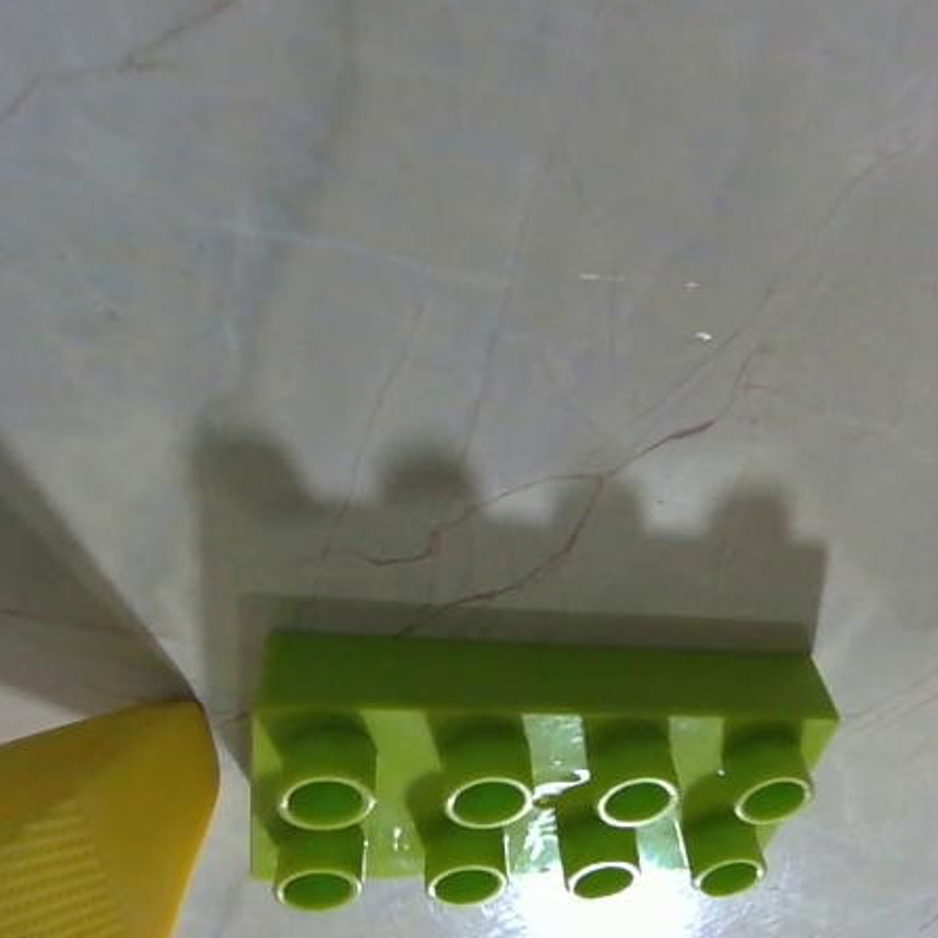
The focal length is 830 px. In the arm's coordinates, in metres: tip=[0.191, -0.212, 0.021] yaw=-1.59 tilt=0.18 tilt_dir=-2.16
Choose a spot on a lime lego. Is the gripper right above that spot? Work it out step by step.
Lime lego: at (537, 760)
Going straight down, the gripper lands at: (594, 748)
Error right in the image: about -0.007 m
Error up in the image: about 0.002 m
Image right, in the arm's axes = (cos(yaw), sin(yaw)) = (cos(-1.59), sin(-1.59)) = (-0.019, -1.000)
Image up, in the arm's axes = (-sin(yaw), cos(yaw)) = (1.000, -0.019)
Move = error right * image right + error up * image up = -0.007 * (-0.019, -1.000) + 0.002 * (1.000, -0.019) = (0.002, 0.007) m
Goal = tip + move = (0.191, -0.212) + (0.002, 0.007) = (0.193, -0.205) m
Distance to move = sqrt(0.002^2 + 0.007^2) = 0.007 m
Lined up (within 0.02 m)? 0.007 < 0.02, so yes
